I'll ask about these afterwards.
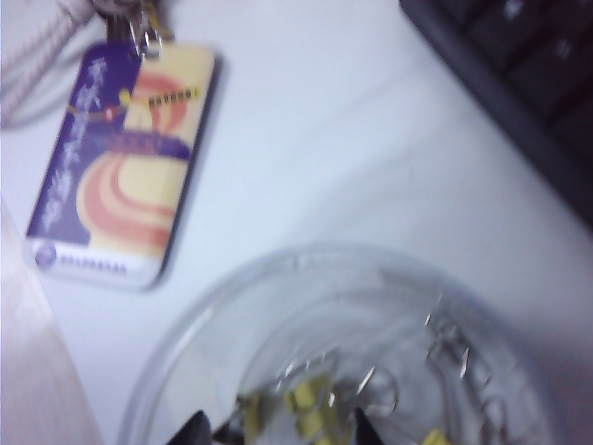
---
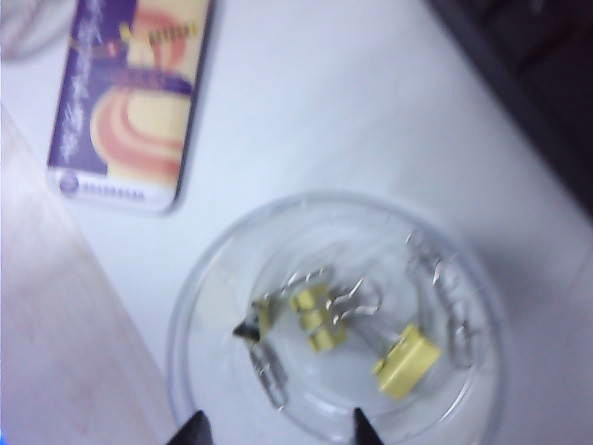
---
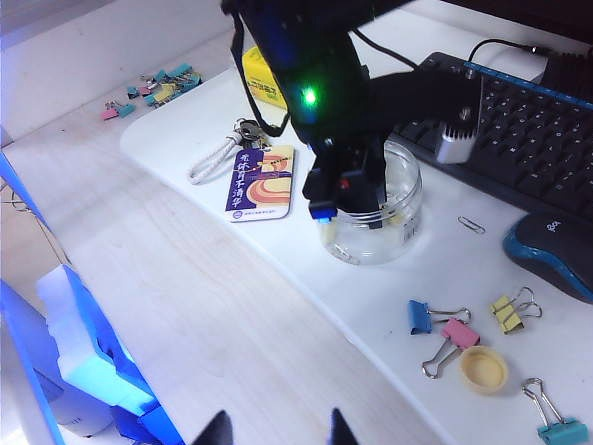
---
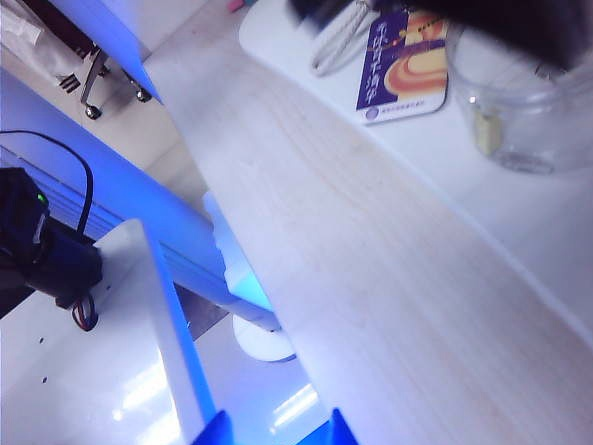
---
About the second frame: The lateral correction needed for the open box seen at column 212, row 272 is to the left.
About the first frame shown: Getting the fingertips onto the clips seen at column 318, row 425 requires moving 0.2 in to the right, 1.9 in down and 1.3 in forward.
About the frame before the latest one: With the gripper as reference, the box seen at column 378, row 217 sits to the right.
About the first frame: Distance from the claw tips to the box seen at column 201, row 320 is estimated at 3.6 in.
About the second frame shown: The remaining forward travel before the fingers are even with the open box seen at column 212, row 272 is 4.1 in.
